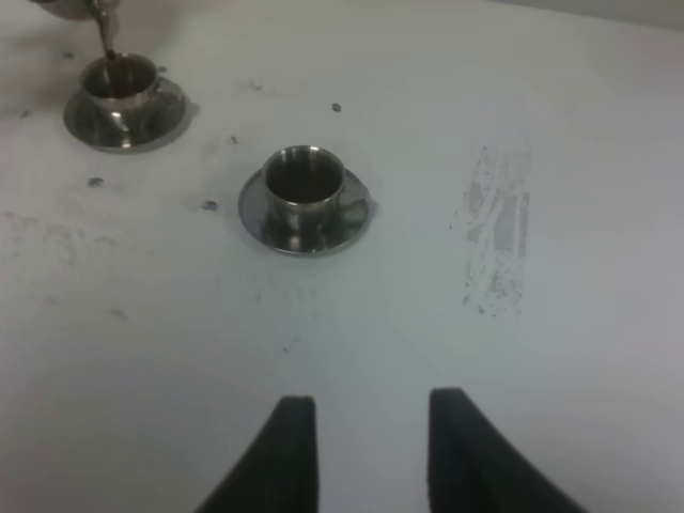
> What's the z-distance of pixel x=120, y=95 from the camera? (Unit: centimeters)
51.4 centimeters or so.
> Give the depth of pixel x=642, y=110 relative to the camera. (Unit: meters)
0.565 meters.
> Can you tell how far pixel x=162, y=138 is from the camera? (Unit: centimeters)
That's 51.6 centimeters.
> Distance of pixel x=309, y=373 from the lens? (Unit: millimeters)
394 millimeters, roughly.
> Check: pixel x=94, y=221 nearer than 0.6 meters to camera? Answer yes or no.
Yes
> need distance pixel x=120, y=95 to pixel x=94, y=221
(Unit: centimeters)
They're about 11.5 centimeters apart.
